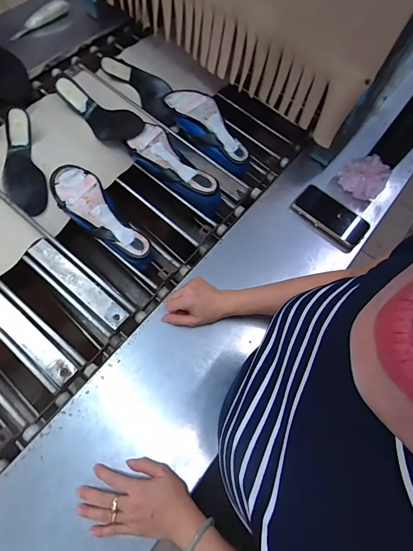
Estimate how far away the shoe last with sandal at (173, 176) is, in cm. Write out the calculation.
Opposite edges: (138, 135), (217, 209)
Physical span ≈ 24.2 cm
Span in pixels = √((217 − 138)² + (209 − 135)²) = 108 px
Focal length ≈ 330 px
Distance from the camera = focal length × physical span ÷ span in pixels = 330 × 24.2 ÷ 108 = 73.9 cm
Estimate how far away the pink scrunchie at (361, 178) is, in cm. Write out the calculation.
Opposite edges: (377, 155), (343, 191)
Physical span ≈ 11.4 cm
Span in pixels = √((377 − 343)² + (191 − 155)²) = 50 px
Distance from the camera = focal length × physical span ÷ span in pixels = 330 × 11.4 ÷ 50 = 75.2 cm
